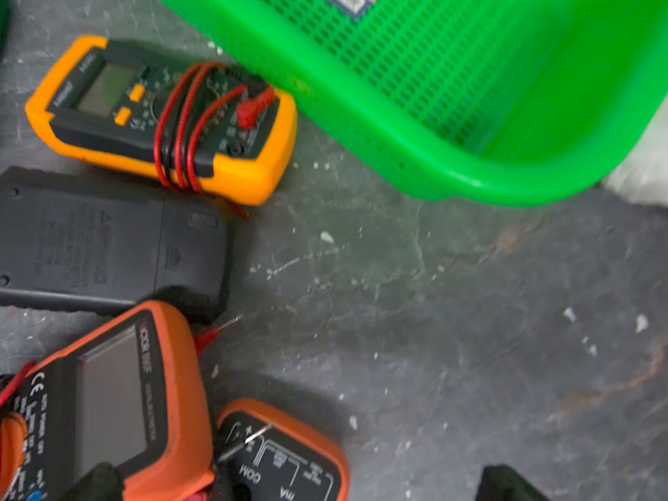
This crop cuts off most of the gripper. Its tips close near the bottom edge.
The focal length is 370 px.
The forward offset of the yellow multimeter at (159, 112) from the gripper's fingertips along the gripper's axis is 15 centimeters.
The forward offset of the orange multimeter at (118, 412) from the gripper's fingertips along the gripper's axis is 5 centimeters.
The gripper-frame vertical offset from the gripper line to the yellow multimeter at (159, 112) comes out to 7 centimeters up.
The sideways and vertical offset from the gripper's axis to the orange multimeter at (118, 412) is 8 centimeters to the left and 3 centimeters down.
